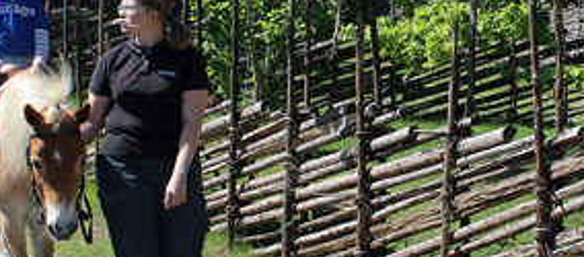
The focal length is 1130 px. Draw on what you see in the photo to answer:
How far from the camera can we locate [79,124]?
189 inches

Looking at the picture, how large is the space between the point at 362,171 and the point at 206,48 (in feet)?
18.2

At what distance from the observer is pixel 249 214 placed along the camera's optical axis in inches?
298

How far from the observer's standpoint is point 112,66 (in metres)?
5.02

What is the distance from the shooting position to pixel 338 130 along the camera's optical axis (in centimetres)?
682

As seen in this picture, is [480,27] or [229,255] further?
[480,27]

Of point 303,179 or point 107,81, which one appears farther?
point 303,179

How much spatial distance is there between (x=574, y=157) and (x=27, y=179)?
2598mm

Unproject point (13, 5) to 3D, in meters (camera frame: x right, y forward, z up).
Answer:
(-1.43, 5.71, 0.64)

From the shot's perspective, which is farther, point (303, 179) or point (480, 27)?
point (480, 27)

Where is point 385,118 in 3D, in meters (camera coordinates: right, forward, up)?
(0.52, 6.51, 0.06)

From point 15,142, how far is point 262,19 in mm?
6978

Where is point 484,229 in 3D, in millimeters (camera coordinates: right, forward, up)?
(961, 5878, -508)

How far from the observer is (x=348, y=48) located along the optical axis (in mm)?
12902

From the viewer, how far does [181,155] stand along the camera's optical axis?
4.74 m

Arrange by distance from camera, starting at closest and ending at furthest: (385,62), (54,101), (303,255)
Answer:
(54,101) → (303,255) → (385,62)

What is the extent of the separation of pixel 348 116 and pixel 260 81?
5102mm

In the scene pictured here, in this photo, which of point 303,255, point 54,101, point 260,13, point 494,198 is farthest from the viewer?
point 260,13

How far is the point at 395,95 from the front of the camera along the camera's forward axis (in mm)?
14156

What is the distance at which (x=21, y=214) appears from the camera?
5.26 metres

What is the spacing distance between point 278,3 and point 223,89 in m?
1.15

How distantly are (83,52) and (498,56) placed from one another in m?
5.06

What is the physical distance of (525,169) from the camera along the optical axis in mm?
6227
